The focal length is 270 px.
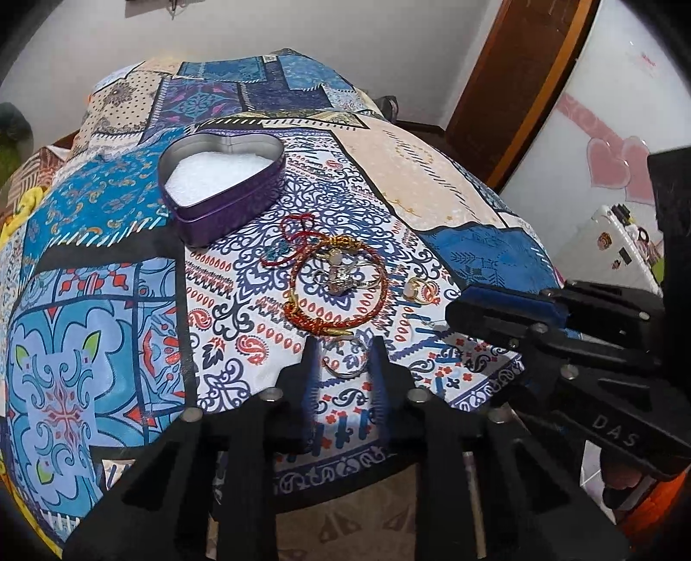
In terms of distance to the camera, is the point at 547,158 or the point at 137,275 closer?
the point at 137,275

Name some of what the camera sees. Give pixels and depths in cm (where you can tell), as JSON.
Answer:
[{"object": "thin silver ring", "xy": [346, 361]}, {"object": "heart-shaped purple tin", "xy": [225, 186]}, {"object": "patterned bedspread", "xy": [432, 181], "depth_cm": 28.4}, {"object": "red string", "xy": [294, 235]}]

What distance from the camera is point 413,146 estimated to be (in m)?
0.34

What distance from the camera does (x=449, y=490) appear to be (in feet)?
0.14

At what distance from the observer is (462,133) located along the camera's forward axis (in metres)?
1.73

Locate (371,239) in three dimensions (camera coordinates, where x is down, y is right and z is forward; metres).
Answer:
(-0.026, 0.017, 0.179)

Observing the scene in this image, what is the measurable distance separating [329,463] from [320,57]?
1711 millimetres

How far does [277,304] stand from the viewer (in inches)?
5.36

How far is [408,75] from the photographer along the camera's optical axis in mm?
1425

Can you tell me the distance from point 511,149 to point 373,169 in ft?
3.57

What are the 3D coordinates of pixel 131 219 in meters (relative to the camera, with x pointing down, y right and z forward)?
(-0.045, -0.166, 0.151)

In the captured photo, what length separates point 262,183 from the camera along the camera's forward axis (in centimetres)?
16.2

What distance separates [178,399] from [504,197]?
136.4 centimetres

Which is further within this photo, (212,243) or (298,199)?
(298,199)

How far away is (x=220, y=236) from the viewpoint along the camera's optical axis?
159 mm

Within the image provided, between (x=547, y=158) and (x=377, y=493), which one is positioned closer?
(x=377, y=493)

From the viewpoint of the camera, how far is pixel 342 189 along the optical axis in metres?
0.23

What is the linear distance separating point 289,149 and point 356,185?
84mm
